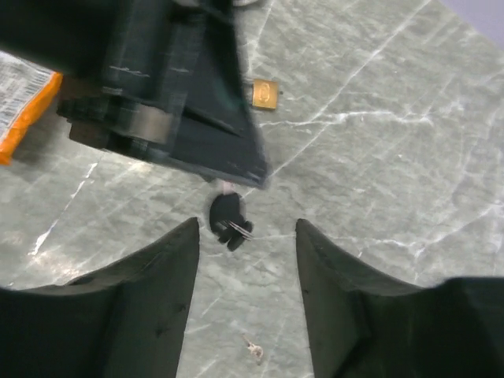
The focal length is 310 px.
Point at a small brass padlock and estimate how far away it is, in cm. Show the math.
Location: (264, 94)
Edge pixels: (265, 79), (265, 109)
Span in the image = 109 − 79 = 30 px
True span ≈ 3.9 cm
Distance from the camera = focal length × true span ÷ span in the image = 310 × 3.9 ÷ 30 = 40.3 cm
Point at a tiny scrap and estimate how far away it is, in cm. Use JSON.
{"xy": [252, 349], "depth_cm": 36.3}
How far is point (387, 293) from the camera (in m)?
0.064
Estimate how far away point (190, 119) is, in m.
0.136
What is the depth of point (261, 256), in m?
0.379
